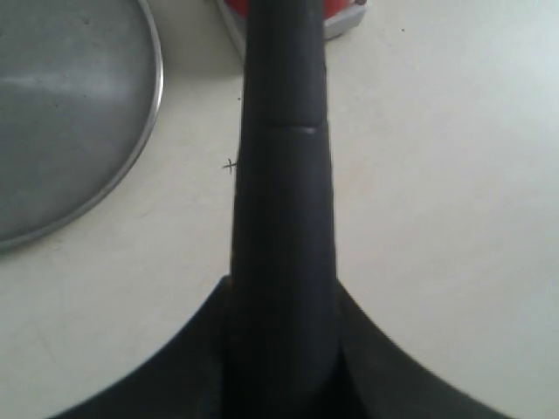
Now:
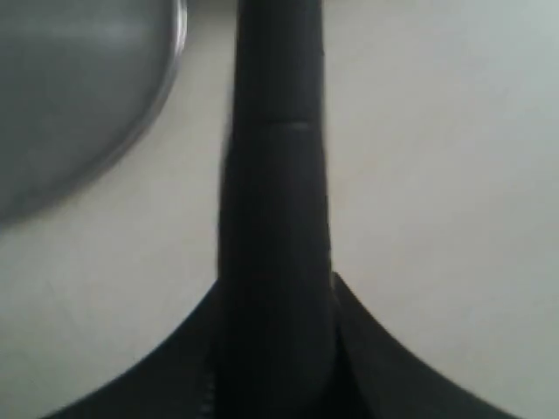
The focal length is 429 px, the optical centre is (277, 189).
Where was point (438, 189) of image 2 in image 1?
[370, 220]
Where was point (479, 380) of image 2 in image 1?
hidden
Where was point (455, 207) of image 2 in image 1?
[383, 234]
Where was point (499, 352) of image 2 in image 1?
[419, 355]
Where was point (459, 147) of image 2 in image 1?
[387, 186]
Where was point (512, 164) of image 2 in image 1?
[427, 201]
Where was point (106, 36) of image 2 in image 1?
[97, 86]
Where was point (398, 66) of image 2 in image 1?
[339, 121]
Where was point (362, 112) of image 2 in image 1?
hidden
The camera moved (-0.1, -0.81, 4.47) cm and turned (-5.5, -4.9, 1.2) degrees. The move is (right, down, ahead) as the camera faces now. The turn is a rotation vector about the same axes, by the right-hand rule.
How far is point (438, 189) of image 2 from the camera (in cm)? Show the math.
In image 1: (370, 220)
Lens distortion: small
Without the rotation = (370, 220) rotated by (5.5, 4.9, -1.2) degrees = (409, 177)
Parallax in x = 409 - 438 = -29 px
Pixels from centre = 409 - 277 = 132 px
Depth = (focal length * move right - pixels from centre * move ahead) / parallax = (429 * (-0.1) - 132 * 4.47) / (-29) = (-42.9 - 590.04) / (-29) = -632.94 / (-29) = 21.8 cm
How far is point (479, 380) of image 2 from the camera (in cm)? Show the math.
In image 1: hidden, so can't triangulate
Estimated depth ~ 21.4 cm
